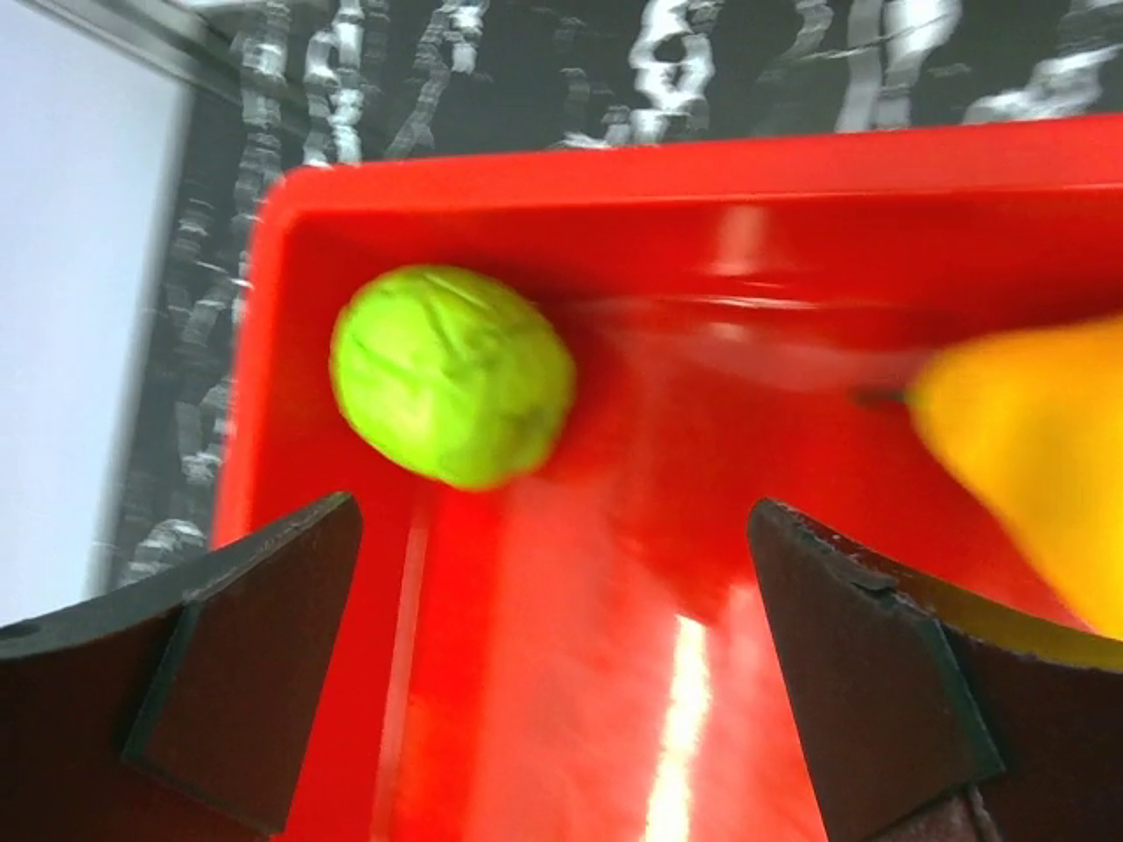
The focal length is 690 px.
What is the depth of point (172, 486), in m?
0.34
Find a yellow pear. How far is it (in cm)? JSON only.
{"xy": [1015, 411], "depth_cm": 14.5}
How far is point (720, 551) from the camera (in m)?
0.21
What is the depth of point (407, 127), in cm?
28.4
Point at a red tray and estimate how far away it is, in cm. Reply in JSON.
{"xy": [555, 674], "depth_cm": 23.6}
